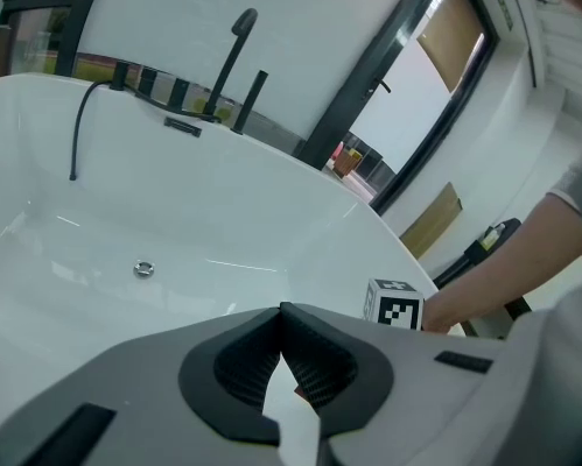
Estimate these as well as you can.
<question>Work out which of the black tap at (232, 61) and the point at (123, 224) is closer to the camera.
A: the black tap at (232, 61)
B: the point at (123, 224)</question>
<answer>A</answer>
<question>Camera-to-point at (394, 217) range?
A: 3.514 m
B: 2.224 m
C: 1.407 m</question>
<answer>C</answer>
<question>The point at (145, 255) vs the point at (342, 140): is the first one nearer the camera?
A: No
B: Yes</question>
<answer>B</answer>
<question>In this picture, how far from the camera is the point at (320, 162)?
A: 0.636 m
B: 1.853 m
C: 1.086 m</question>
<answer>C</answer>
